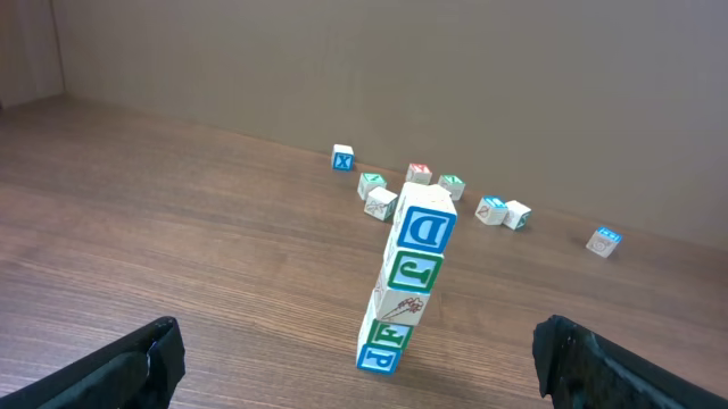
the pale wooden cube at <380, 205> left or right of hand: Right.
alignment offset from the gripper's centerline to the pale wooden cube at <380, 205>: 2.0 cm right / 13.4 cm down.
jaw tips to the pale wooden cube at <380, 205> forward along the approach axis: 35.3 cm.
